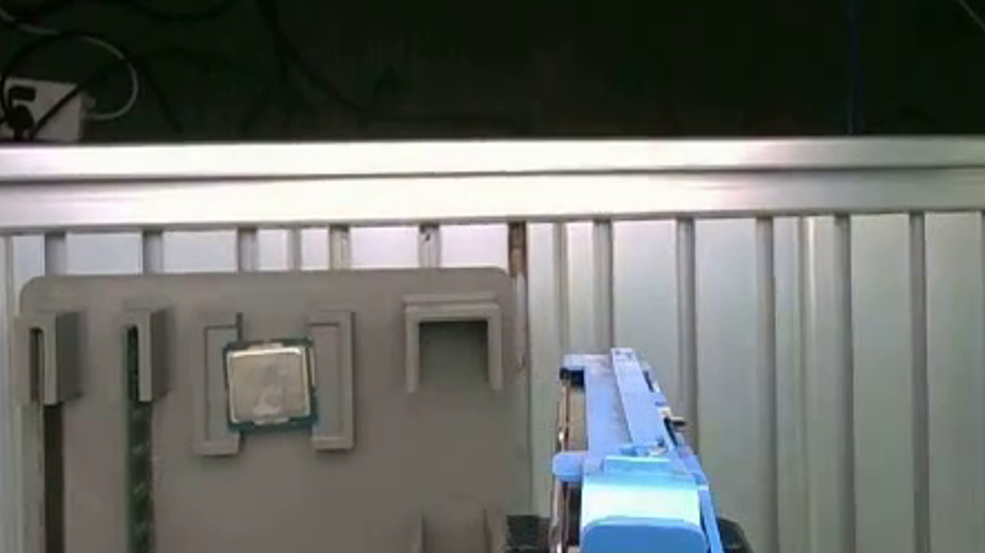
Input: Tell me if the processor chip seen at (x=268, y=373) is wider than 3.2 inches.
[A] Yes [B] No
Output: B
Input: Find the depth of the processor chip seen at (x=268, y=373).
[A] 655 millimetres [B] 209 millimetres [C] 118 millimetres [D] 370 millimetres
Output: D
